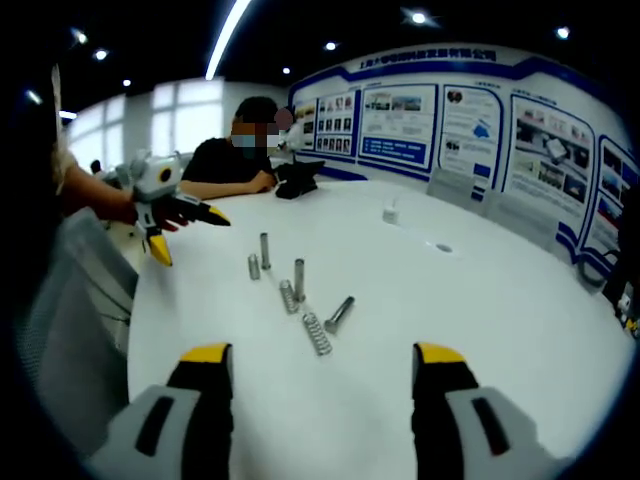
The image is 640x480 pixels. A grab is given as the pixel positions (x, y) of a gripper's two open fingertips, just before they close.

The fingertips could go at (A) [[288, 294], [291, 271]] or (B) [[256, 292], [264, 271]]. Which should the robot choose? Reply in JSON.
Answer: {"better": "A", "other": "misses"}

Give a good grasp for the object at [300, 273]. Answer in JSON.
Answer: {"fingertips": [[286, 274], [311, 292]]}

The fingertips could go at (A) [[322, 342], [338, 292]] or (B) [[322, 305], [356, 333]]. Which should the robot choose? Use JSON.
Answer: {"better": "B", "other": "slips"}

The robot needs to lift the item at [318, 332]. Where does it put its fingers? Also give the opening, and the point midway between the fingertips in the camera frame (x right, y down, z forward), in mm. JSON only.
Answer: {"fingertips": [[325, 315], [344, 333]], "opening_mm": 33, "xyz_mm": [12, 88, 226]}

